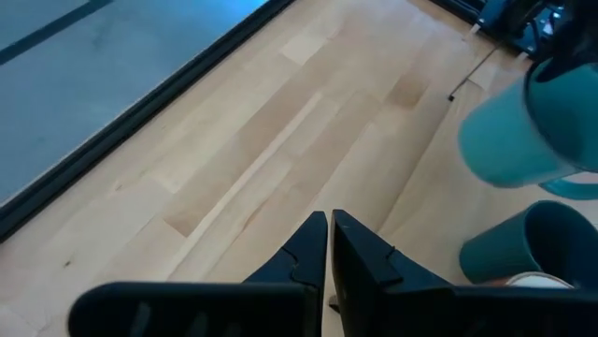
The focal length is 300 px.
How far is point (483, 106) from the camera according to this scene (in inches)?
12.49

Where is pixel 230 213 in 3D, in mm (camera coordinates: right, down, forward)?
(-89, 52, 376)

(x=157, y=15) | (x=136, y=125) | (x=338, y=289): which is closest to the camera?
(x=338, y=289)

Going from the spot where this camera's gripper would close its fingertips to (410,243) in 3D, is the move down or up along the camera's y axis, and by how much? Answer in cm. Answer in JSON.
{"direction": "down", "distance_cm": 6.5}

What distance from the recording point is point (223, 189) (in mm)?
387

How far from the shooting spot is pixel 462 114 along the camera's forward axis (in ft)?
1.49

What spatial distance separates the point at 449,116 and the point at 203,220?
377mm

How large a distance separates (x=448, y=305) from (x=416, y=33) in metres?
0.65

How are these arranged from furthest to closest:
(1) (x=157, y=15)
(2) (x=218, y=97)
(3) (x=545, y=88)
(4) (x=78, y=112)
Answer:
(1) (x=157, y=15)
(4) (x=78, y=112)
(2) (x=218, y=97)
(3) (x=545, y=88)

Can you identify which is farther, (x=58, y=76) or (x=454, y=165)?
(x=58, y=76)

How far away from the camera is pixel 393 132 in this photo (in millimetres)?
472

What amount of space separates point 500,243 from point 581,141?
0.12 meters

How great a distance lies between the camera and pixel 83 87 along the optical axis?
1346mm

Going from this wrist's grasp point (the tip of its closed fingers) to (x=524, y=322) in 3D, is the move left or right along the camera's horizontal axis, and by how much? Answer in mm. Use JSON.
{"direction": "right", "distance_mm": 16}

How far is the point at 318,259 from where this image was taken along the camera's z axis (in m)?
0.07

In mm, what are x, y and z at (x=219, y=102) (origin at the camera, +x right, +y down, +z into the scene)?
(-120, -101, 440)

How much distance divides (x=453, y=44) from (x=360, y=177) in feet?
1.22

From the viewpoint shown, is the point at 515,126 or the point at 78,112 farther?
the point at 78,112

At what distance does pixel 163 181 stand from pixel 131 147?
0.06 m

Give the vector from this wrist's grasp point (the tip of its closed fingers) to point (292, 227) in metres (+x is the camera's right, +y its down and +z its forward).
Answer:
(-0.021, 0.051, 0.272)

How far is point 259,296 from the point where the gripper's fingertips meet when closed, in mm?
77

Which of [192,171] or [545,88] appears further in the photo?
[192,171]

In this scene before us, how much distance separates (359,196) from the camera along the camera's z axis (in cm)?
41.5

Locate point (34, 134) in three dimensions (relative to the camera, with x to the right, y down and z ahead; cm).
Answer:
(-108.9, -15.2, 121.6)

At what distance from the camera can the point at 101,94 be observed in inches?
53.03

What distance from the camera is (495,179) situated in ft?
1.02

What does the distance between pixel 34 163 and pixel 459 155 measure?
1468mm
